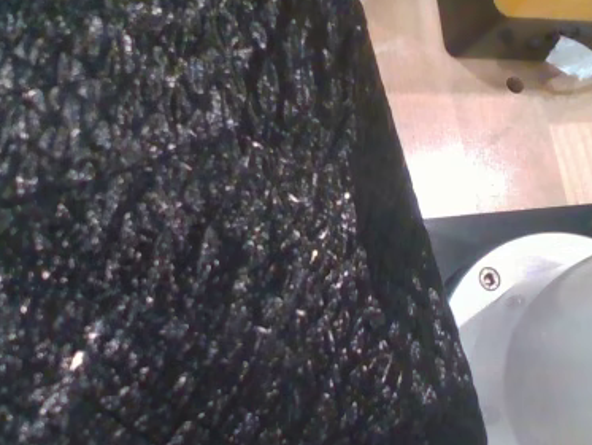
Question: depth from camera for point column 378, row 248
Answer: That's 9.7 in.

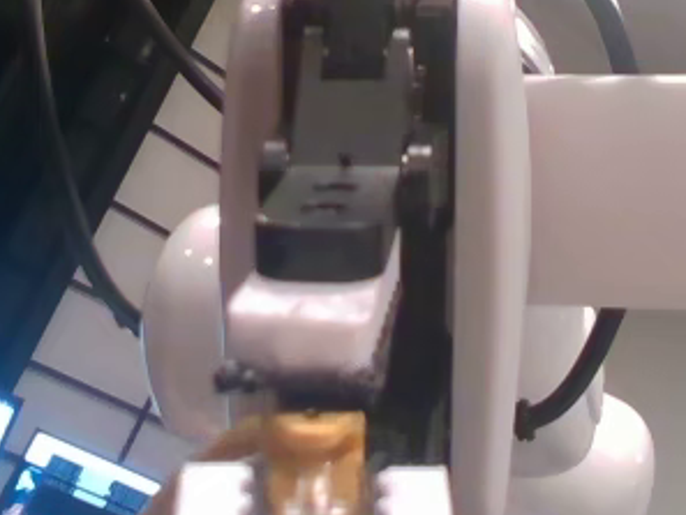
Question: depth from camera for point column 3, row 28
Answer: That's 105.8 in.

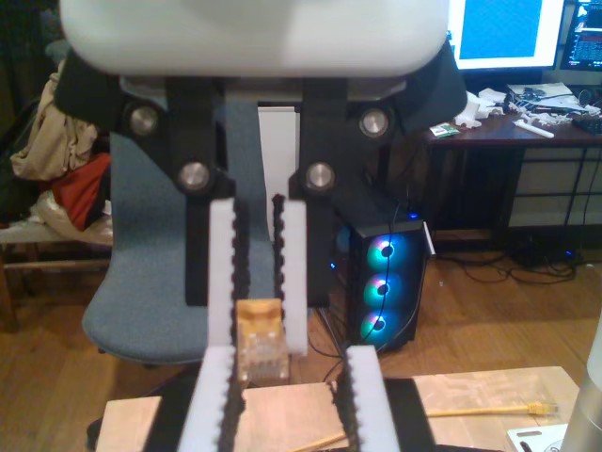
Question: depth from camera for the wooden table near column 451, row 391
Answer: That's 29.7 in.

